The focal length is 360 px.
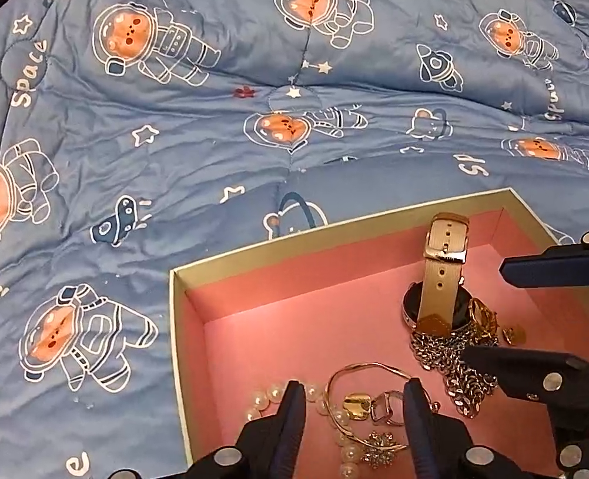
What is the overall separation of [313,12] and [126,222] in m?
0.274

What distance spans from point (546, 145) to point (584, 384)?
0.321 meters

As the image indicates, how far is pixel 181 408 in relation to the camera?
12.0cm

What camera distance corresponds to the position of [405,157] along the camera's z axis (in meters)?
0.258

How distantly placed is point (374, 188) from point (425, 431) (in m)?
0.176

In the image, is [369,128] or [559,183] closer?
[559,183]

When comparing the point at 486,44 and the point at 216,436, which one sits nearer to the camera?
the point at 216,436

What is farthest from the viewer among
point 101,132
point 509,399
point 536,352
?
point 101,132

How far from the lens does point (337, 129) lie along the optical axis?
1.122ft

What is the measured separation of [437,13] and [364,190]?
0.952 ft

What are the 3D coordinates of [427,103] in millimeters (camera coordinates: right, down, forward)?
(140, -155, 362)

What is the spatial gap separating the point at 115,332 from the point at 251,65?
28.0cm

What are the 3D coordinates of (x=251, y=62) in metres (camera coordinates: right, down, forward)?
(-0.050, -0.183, 0.341)

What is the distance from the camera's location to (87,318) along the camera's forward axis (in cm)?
21.2

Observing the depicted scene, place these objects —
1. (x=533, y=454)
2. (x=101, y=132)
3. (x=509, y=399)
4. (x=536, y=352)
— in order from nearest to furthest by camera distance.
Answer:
(x=536, y=352), (x=533, y=454), (x=509, y=399), (x=101, y=132)

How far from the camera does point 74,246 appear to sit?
10.60 inches

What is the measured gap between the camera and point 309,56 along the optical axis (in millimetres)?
345

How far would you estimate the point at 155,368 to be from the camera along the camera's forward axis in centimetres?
18.3

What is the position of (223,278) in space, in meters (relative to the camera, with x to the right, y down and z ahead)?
(-0.037, 0.019, 0.183)

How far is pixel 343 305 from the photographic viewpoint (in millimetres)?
199

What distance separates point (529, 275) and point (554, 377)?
0.207ft

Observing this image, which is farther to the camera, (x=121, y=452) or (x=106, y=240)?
(x=106, y=240)

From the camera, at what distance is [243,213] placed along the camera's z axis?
253 millimetres
